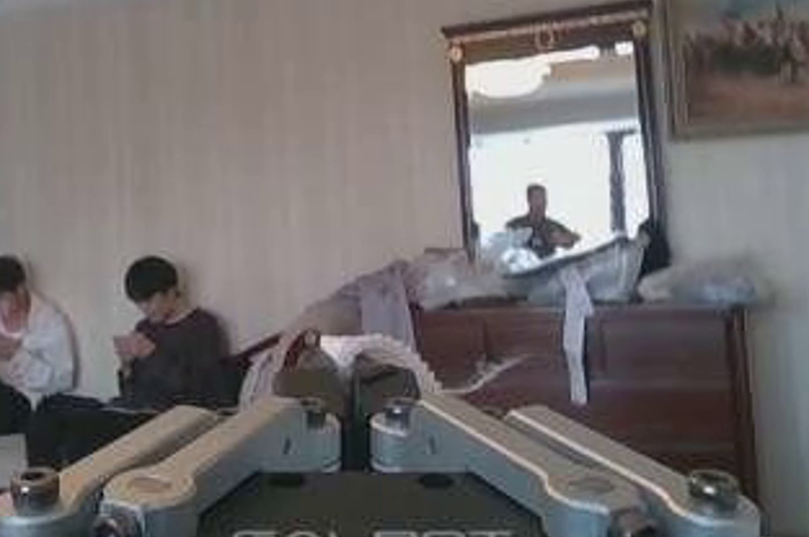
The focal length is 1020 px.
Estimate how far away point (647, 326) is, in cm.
303.2
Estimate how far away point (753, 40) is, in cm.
339.4
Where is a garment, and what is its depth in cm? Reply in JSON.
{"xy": [187, 370], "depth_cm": 391.2}
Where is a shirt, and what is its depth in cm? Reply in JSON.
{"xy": [37, 370], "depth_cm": 439.9}
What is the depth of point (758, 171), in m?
3.37
